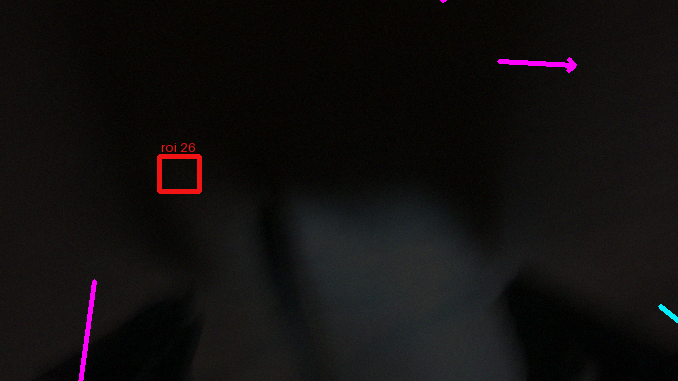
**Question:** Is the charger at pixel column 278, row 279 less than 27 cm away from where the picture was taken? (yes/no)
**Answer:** Yes.

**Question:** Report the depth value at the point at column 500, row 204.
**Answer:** 9.7 cm.

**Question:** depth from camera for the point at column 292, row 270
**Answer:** 10.6 cm.

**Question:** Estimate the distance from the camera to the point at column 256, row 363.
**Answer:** 12.4 cm.

